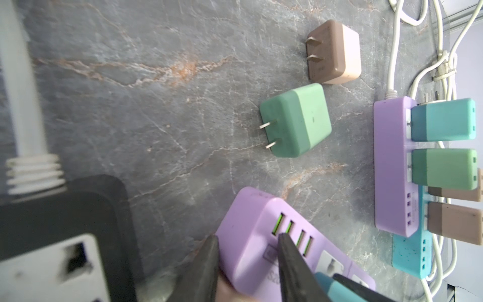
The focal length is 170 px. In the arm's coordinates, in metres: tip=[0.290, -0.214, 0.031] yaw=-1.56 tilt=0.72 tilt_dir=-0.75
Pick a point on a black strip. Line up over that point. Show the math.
Black strip: pixel (52, 222)
Spot straight below the gripper: (243, 246)
Gap right in the picture ≈ -0.072 m
Gap up in the picture ≈ 0.029 m
Picture right, in the arm's axes = (cos(yaw), sin(yaw)) = (cos(-1.56), sin(-1.56)) = (0.011, -1.000)
Picture up, in the arm's axes = (-sin(yaw), cos(yaw)) = (1.000, 0.011)
Move = gap right * picture right + gap up * picture up = -0.072 * (0.011, -1.000) + 0.029 * (1.000, 0.011) = (0.028, 0.072) m
Goal = tip + move = (0.290, -0.214) + (0.028, 0.072) = (0.318, -0.142) m
Length of the move = sqrt(0.028^2 + 0.072^2) = 0.077 m
Lined up to begin with (within 0.02 m)? 0.077 >= 0.02, so no
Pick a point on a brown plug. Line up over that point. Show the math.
Brown plug: pixel (332, 52)
Spot straight below the gripper: (243, 246)
Gap right in the picture ≈ 0.081 m
Gap up in the picture ≈ 0.125 m
Picture right, in the arm's axes = (cos(yaw), sin(yaw)) = (cos(-1.56), sin(-1.56)) = (0.011, -1.000)
Picture up, in the arm's axes = (-sin(yaw), cos(yaw)) = (1.000, 0.011)
Move = gap right * picture right + gap up * picture up = 0.081 * (0.011, -1.000) + 0.125 * (1.000, 0.011) = (0.126, -0.080) m
Goal = tip + move = (0.290, -0.214) + (0.126, -0.080) = (0.416, -0.294) m
Length of the move = sqrt(0.126^2 + (-0.080)^2) = 0.149 m
Lined up to begin with (within 0.02 m)? 0.149 >= 0.02, so no
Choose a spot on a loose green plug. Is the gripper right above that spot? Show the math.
Loose green plug: pixel (295, 120)
Spot straight below the gripper: (243, 246)
Gap right in the picture ≈ 0.036 m
Gap up in the picture ≈ 0.069 m
Picture right, in the arm's axes = (cos(yaw), sin(yaw)) = (cos(-1.56), sin(-1.56)) = (0.011, -1.000)
Picture up, in the arm's axes = (-sin(yaw), cos(yaw)) = (1.000, 0.011)
Move = gap right * picture right + gap up * picture up = 0.036 * (0.011, -1.000) + 0.069 * (1.000, 0.011) = (0.069, -0.035) m
Goal = tip + move = (0.290, -0.214) + (0.069, -0.035) = (0.359, -0.249) m
Length of the move = sqrt(0.069^2 + (-0.035)^2) = 0.077 m
Lined up (within 0.02 m)? 0.077 >= 0.02, so no
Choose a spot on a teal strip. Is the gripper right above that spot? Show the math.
Teal strip: pixel (410, 258)
Spot straight below the gripper: (243, 246)
Gap right in the picture ≈ 0.274 m
Gap up in the picture ≈ -0.088 m
Picture right, in the arm's axes = (cos(yaw), sin(yaw)) = (cos(-1.56), sin(-1.56)) = (0.011, -1.000)
Picture up, in the arm's axes = (-sin(yaw), cos(yaw)) = (1.000, 0.011)
Move = gap right * picture right + gap up * picture up = 0.274 * (0.011, -1.000) + (-0.088) * (1.000, 0.011) = (-0.085, -0.275) m
Goal = tip + move = (0.290, -0.214) + (-0.085, -0.275) = (0.205, -0.489) m
Length of the move = sqrt((-0.085)^2 + (-0.275)^2) = 0.288 m
Lined up (within 0.02 m)? 0.288 >= 0.02, so no
